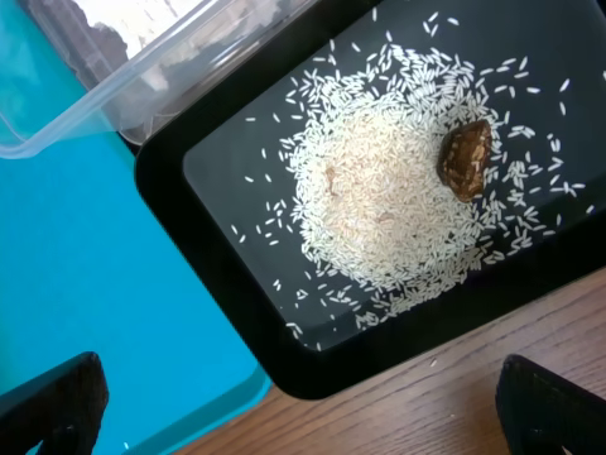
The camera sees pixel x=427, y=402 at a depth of 0.286 metres.
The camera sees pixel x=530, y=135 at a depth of 0.228 metres.
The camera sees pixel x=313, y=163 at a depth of 0.254 metres.
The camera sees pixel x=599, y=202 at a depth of 0.231 metres.
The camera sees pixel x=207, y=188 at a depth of 0.273 metres.
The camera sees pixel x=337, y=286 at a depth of 0.273 metres.
